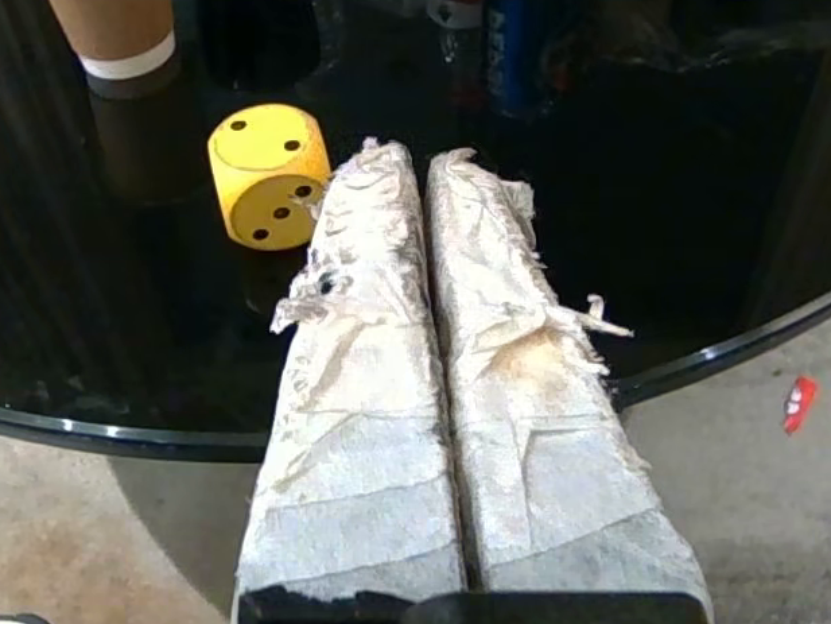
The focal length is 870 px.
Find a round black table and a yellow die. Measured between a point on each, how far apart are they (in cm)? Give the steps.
Round black table: pixel (826, 188), depth ≈ 40.4 cm
Yellow die: pixel (270, 174), depth ≈ 36.9 cm
Gap across the image ≈ 25.8 cm
Depth gap = 40.4 − 36.9 = 3.5 cm
Total distance = √(gap across the image² + depth gap²) = √(25.8² + 3.5²) = 26.0 cm
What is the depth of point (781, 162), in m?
0.42
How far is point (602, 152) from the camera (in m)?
0.43
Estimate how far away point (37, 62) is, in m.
0.54
